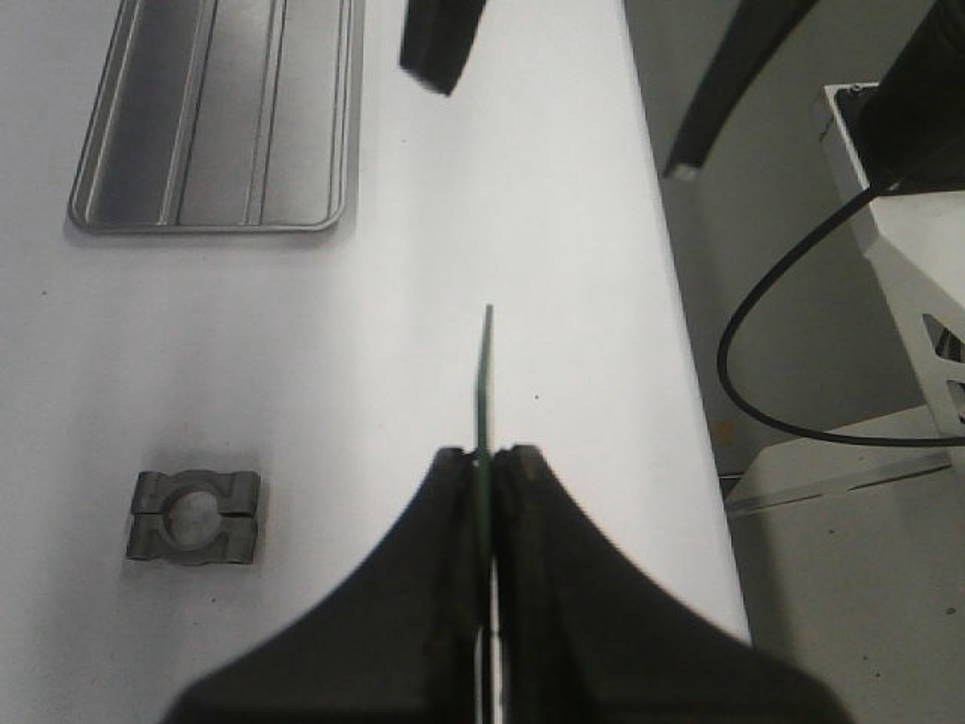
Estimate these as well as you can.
To pick up the grey clamp block seen at (229, 542), how wide is it across? Report lengths in cm. Answer in JSON.
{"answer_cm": 5.1}
please estimate depth for the grey clamp block seen at (229, 542)
Report lengths in cm. Answer in JSON.
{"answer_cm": 31.6}
